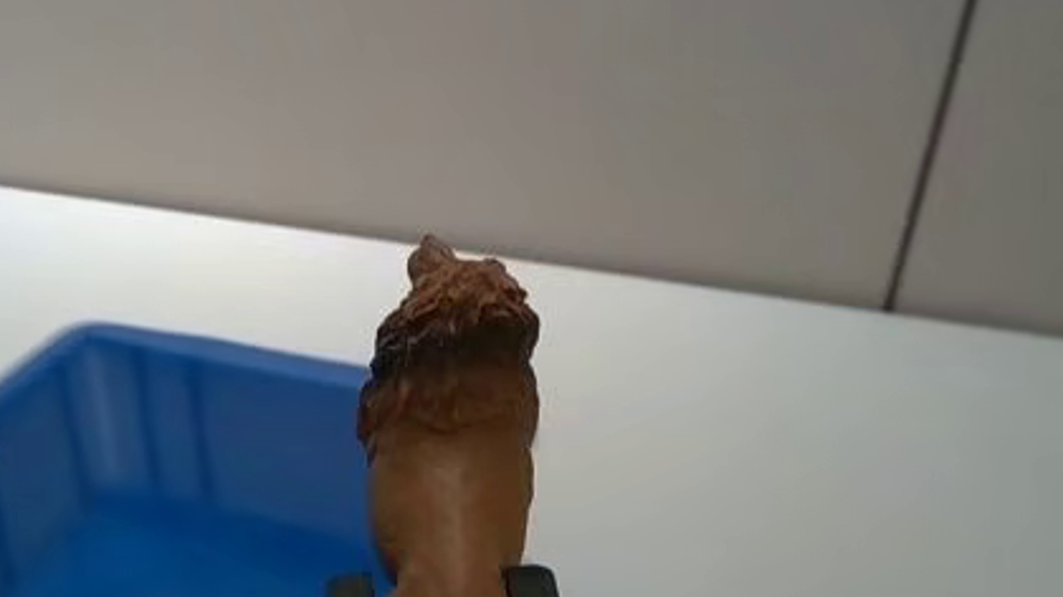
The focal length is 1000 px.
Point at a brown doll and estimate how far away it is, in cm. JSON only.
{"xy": [456, 461], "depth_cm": 16.6}
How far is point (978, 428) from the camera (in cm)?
44.6
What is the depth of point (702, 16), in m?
0.503
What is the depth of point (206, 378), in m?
0.357
